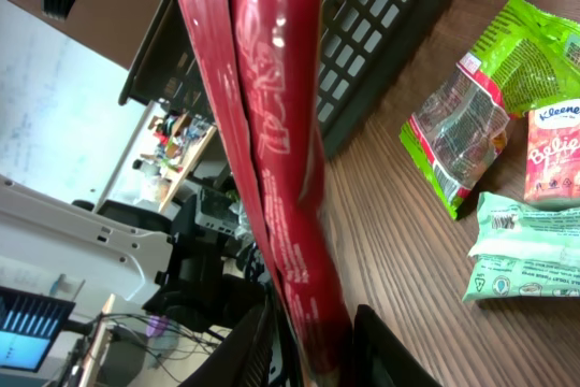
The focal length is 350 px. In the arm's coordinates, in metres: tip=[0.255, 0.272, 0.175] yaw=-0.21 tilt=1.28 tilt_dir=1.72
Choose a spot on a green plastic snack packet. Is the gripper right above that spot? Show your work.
Green plastic snack packet: at (538, 62)
Spot straight below the gripper: below the picture
Offset right in the picture ≈ 0.078 m
Offset up in the picture ≈ 0.192 m
Picture right, in the arm's axes = (cos(yaw), sin(yaw)) = (cos(-0.21), sin(-0.21)) = (0.978, -0.208)
Picture up, in the arm's axes = (-sin(yaw), cos(yaw)) = (0.208, 0.978)
Move = offset right × picture right + offset up × picture up = 0.078 × (0.978, -0.208) + 0.192 × (0.208, 0.978) = (0.116, 0.172) m
Target = tip + move = (0.255, 0.272) + (0.116, 0.172) = (0.371, 0.444) m
Length of the move = √(0.116² + 0.172²) = 0.207 m
Lined up (within 0.02 m)? 0.207 ≥ 0.02, so no
